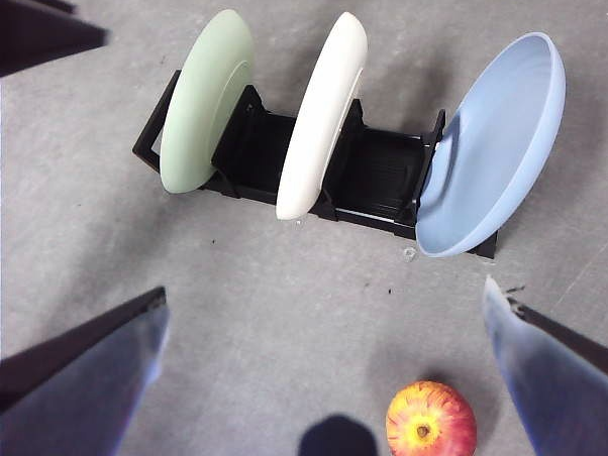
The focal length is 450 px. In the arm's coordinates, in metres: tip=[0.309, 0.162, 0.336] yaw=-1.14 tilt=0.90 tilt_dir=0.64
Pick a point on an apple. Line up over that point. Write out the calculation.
Apple: pixel (431, 420)
Going straight down, the gripper lands at: (408, 401)
Gap right in the picture ≈ 0.017 m
Gap up in the picture ≈ -0.013 m
Picture right, in the arm's axes = (cos(yaw), sin(yaw)) = (cos(-1.14), sin(-1.14)) = (0.418, -0.909)
Picture up, in the arm's axes = (-sin(yaw), cos(yaw)) = (0.909, 0.418)
Move = gap right * picture right + gap up * picture up = 0.017 * (0.418, -0.909) + (-0.013) * (0.909, 0.418) = (-0.005, -0.021) m
Goal = tip + move = (0.309, 0.162) + (-0.005, -0.021) = (0.304, 0.141) m
Length of the move = sqrt((-0.005)^2 + (-0.021)^2) = 0.022 m
Lined up already (within 0.02 m)? 0.022 >= 0.02, so no
